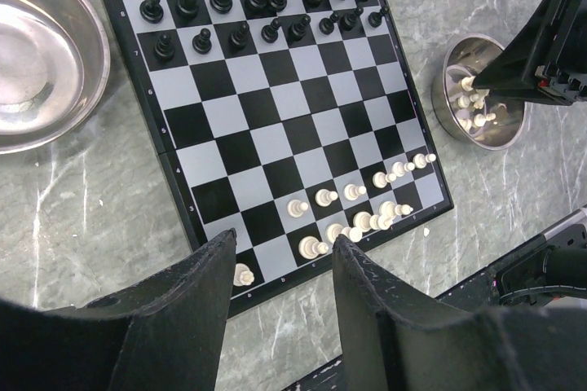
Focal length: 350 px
[request] quick check: the small round shiny steel bowl at (31, 46) left or right of the tool tip
Answer in a sentence.
[reply] Relative to the gripper, the small round shiny steel bowl at (31, 46) is on the left.
[request] Along the approach vector, what's the offset from the TCP to the black-and-white checkered board at (283, 118)? A rough figure will do. Answer in a sentence.
[reply] Looking down the gripper's axis, the fingertips are behind the black-and-white checkered board at (283, 118) by 176 mm.
[request] Quick one: lateral offset from the jaws to the black-and-white checkered board at (283, 118)? A rough figure will do. Answer in a sentence.
[reply] The lateral move that lines the hand up with the black-and-white checkered board at (283, 118) is 9 mm to the left.
[request] If the end effector travels 70 mm straight along where it's pointed, does it stop short of the small round shiny steel bowl at (31, 46)?
[reply] Yes.
